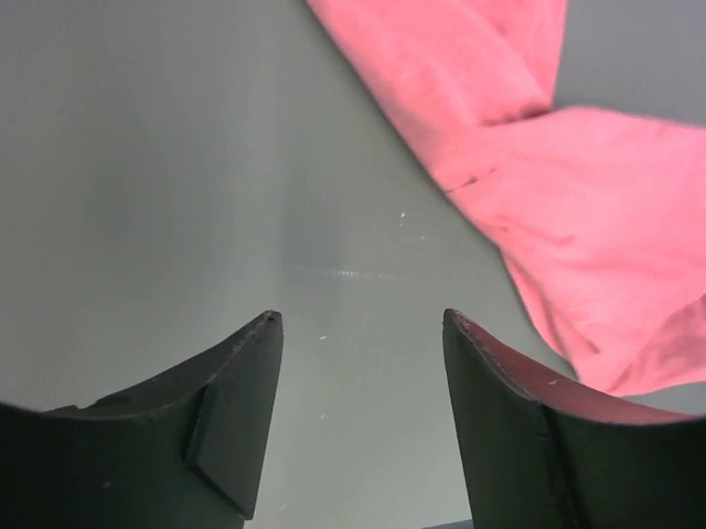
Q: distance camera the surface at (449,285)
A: About 30.0 centimetres.
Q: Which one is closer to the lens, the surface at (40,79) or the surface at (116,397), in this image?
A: The surface at (116,397).
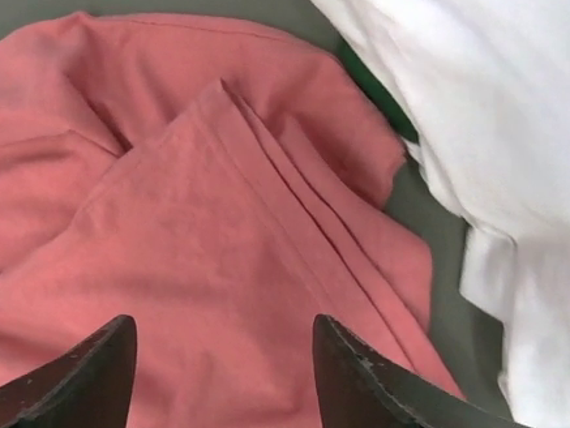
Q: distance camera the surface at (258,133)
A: About 24.2 centimetres.
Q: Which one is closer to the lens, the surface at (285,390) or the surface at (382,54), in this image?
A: The surface at (382,54).
